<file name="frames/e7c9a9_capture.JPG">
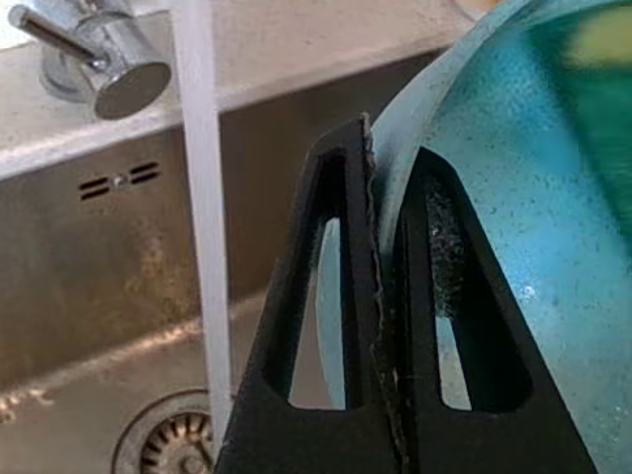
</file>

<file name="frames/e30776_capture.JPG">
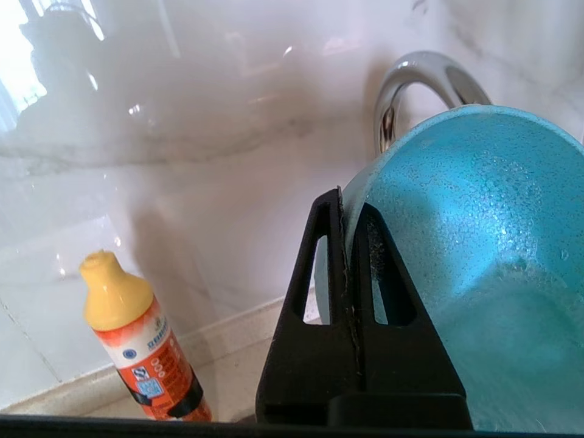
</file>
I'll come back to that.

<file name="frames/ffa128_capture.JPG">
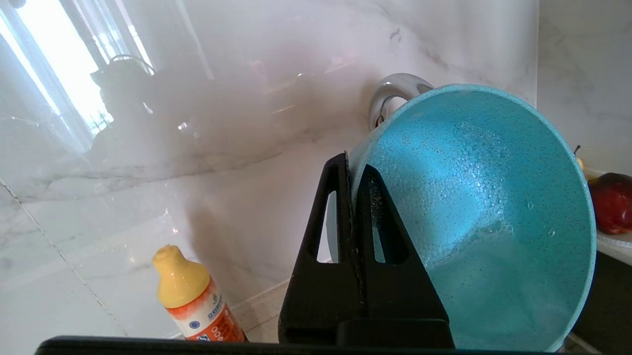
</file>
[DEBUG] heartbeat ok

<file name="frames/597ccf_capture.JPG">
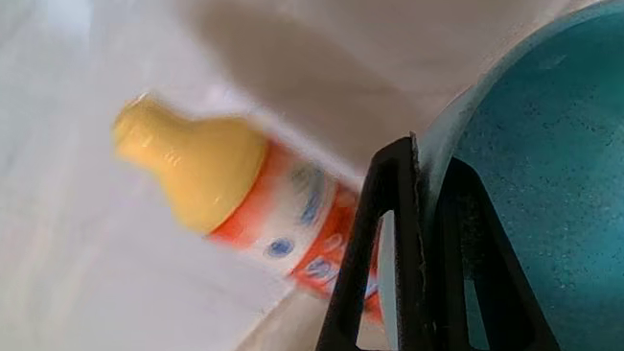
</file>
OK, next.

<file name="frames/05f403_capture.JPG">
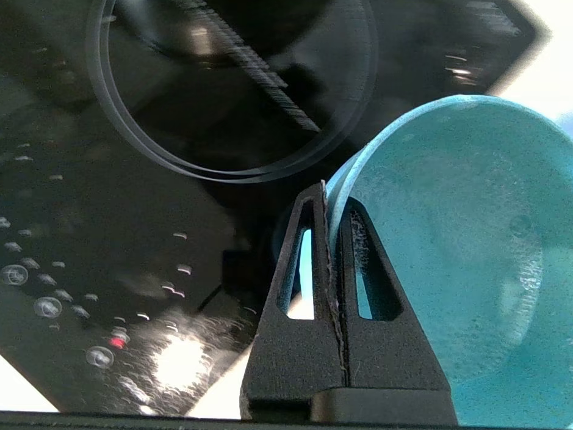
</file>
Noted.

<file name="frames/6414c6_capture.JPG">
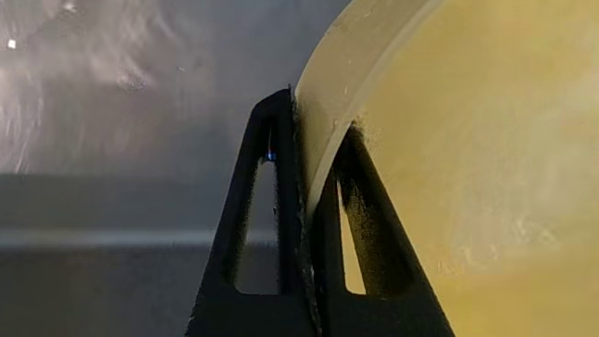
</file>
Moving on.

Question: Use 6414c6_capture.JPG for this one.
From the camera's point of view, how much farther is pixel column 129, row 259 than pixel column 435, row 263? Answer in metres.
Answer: 0.224

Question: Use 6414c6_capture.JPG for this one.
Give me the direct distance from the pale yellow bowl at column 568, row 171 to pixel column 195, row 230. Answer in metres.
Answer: 0.311

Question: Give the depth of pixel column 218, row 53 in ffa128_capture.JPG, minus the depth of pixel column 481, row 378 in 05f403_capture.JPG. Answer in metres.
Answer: 0.243

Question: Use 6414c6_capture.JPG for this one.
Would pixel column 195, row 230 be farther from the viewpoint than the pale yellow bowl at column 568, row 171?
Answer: Yep.

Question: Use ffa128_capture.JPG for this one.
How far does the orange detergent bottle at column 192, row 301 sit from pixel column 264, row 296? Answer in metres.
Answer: 0.190

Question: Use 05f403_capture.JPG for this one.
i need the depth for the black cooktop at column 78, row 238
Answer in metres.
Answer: 0.253

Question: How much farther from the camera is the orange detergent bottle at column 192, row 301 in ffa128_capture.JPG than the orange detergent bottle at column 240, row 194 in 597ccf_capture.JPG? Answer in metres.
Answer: 0.063

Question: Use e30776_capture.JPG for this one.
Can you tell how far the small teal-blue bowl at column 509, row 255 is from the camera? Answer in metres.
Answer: 0.167

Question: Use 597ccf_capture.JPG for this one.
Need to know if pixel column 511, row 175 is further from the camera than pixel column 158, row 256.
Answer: Nope.

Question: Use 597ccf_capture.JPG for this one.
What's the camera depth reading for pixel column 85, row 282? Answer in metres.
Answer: 0.463

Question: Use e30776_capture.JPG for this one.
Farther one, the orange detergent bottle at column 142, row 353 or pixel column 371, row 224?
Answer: orange detergent bottle at column 142, row 353

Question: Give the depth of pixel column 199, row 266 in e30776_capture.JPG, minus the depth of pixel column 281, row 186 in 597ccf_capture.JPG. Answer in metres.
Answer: 0.186

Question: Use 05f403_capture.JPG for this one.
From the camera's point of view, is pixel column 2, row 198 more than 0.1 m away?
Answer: Yep.

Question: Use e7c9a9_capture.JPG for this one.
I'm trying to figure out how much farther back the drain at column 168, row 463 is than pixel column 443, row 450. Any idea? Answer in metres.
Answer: 0.481

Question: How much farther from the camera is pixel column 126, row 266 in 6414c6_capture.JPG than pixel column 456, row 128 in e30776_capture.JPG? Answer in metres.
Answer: 0.256

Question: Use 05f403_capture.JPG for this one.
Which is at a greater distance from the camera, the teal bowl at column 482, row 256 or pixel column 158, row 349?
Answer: pixel column 158, row 349

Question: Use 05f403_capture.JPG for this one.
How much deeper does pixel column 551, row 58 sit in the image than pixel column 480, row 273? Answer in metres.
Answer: 0.134

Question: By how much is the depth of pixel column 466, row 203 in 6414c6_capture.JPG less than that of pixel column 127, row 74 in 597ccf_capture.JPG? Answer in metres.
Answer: 0.206

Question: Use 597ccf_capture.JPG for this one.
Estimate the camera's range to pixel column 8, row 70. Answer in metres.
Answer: 0.370

